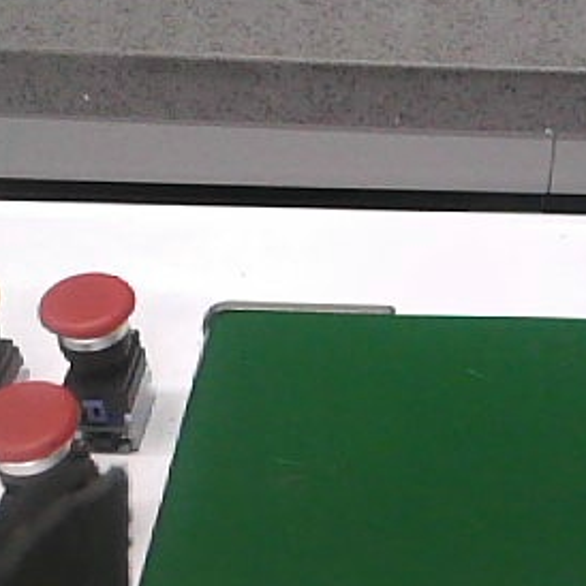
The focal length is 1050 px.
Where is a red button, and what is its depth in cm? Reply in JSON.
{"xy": [86, 304], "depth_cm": 43.2}
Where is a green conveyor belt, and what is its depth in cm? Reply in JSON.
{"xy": [386, 475], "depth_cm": 37.5}
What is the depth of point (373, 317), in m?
0.437
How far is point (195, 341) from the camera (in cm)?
52.5
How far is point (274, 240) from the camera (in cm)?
59.0
